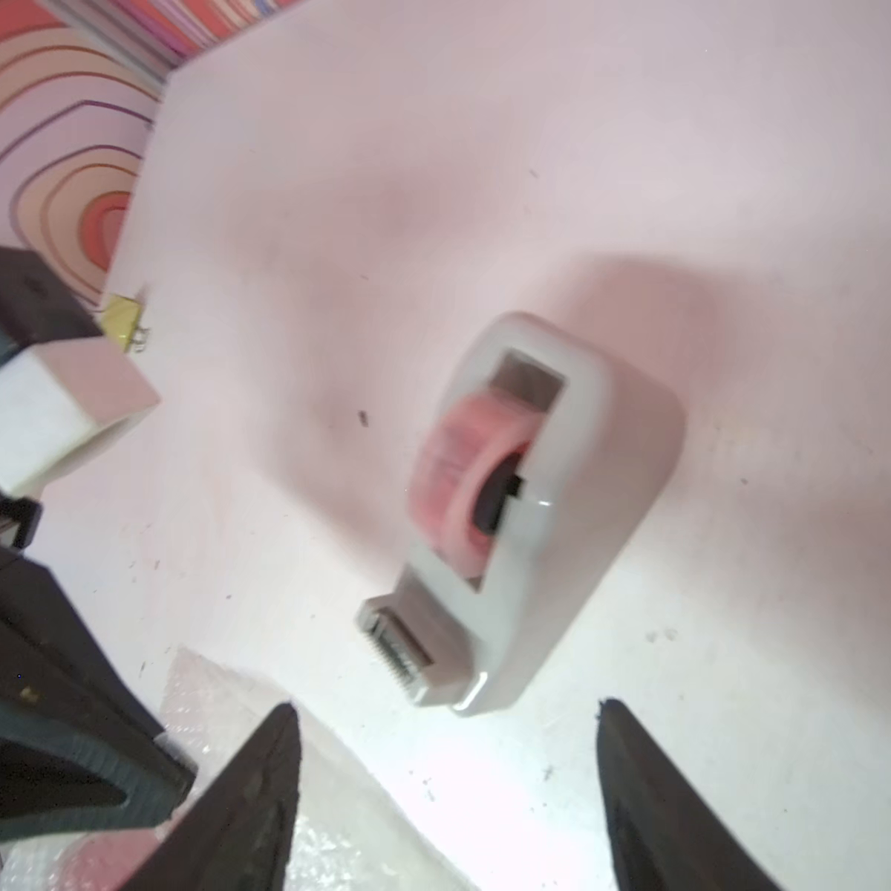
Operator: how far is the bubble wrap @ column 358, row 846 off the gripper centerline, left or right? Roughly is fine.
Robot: 4cm to the left
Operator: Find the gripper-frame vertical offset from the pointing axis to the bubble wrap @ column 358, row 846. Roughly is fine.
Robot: 14cm down
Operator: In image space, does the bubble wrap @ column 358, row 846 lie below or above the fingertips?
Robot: below
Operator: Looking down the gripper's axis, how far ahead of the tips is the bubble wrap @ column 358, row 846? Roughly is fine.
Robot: 5cm
